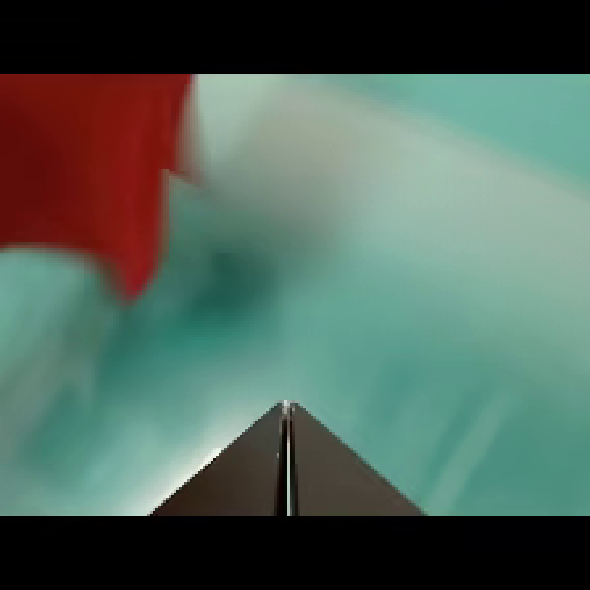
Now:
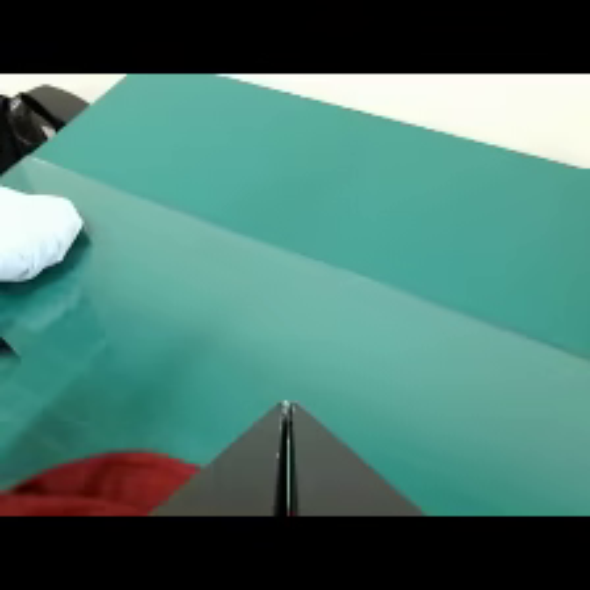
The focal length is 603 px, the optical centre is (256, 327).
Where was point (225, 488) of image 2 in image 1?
on the gripper
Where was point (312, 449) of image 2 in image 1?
on the gripper
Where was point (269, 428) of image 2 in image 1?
on the gripper
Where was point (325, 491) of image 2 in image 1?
on the gripper
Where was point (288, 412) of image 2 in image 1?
on the gripper
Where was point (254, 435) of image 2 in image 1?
on the gripper
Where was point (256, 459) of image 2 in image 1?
on the gripper
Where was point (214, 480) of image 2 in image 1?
on the gripper
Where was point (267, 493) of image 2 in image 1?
on the gripper
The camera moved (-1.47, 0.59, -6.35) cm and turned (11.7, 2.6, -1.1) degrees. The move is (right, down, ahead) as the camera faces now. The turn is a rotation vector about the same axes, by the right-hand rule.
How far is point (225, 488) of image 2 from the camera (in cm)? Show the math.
Same point in image 1: it moves with the camera, so can't triangulate
Depth by eye ~ 11.4 cm
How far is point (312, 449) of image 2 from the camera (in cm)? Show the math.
Same point in image 1: it moves with the camera, so can't triangulate
Depth by eye ~ 13.3 cm
